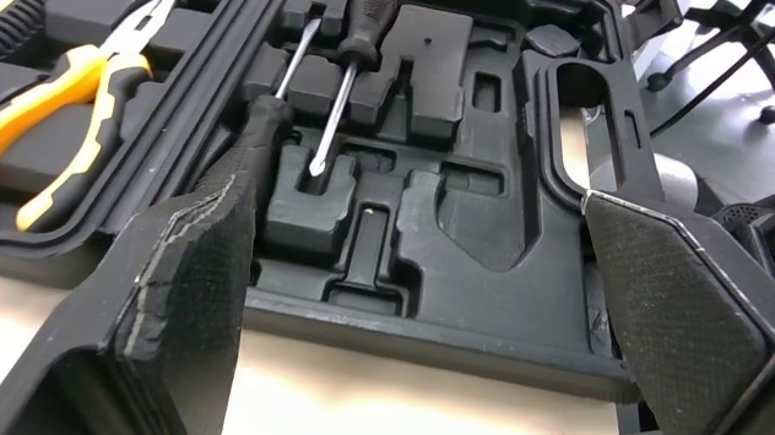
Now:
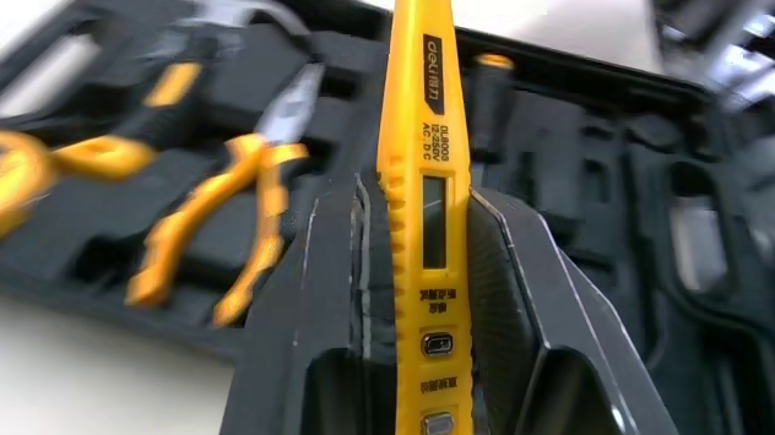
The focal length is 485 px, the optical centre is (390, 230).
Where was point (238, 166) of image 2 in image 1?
[68, 76]
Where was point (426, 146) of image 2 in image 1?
moved
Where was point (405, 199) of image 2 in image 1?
moved
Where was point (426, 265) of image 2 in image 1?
moved
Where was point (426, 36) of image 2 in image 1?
moved
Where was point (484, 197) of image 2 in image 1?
moved
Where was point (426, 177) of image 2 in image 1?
moved
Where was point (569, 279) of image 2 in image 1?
on the gripper
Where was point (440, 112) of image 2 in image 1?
moved
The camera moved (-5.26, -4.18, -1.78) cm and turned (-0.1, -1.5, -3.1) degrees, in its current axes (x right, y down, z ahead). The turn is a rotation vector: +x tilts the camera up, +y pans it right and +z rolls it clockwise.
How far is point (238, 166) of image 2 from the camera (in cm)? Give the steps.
In image 1: (68, 76)
Lens distortion: small
Corrected for the turn = (68, 76) rotated by (0.1, 1.5, 3.1) degrees = (94, 61)
Shift in x = 94 - 238 = -144 px
Pixels from centre = 94 - 390 = -296 px
Depth = (focal length * move right - pixels from centre * move ahead) / shift = (485 * (-5.26) - (-296) * (-1.78)) / (-144) = (-2551.1 - 526.88) / (-144) = -3077.98 / (-144) = 21.4 cm
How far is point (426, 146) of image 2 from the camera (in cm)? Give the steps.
In image 1: it moved, so can't triangulate
Depth by eye ~ 8.9 cm
